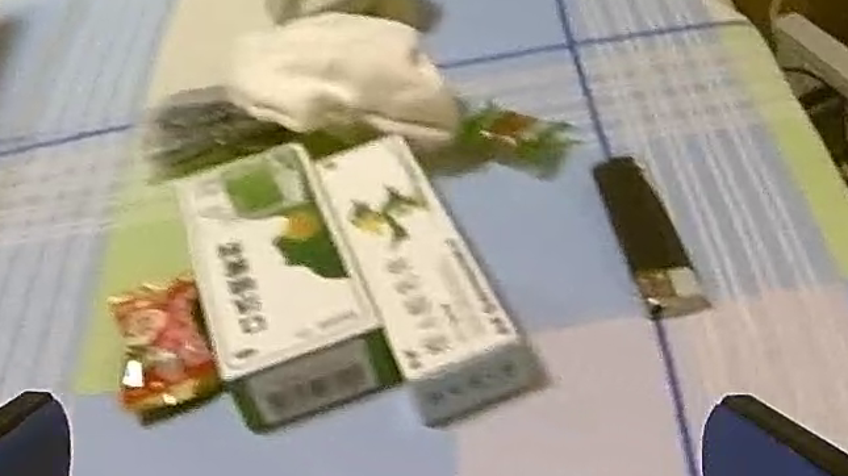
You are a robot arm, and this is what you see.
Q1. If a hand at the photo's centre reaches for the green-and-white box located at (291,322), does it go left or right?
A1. left

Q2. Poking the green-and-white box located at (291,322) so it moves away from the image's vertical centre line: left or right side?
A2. right

